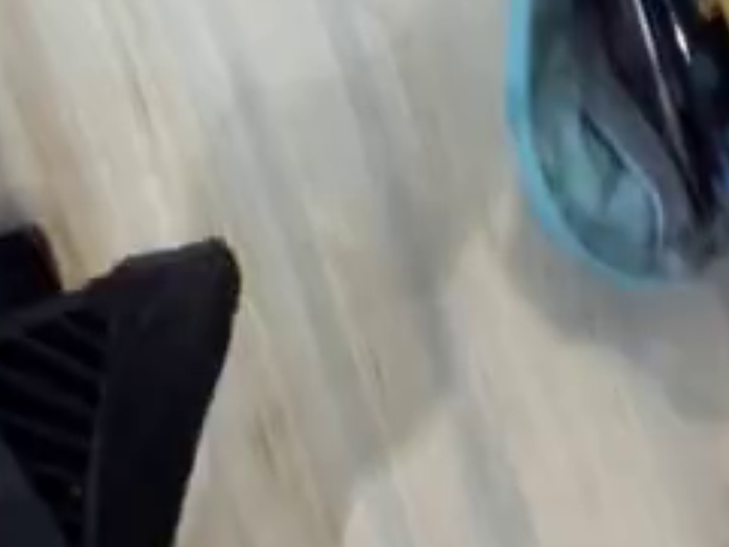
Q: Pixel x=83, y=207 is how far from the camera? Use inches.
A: 18.7 inches.
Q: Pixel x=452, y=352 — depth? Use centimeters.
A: 42.2 centimeters.
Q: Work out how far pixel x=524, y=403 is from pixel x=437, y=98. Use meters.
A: 0.119 meters.
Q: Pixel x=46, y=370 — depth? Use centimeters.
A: 15.9 centimeters.
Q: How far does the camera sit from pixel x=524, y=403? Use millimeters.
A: 414 millimeters.
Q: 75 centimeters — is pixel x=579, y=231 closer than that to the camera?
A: Yes.
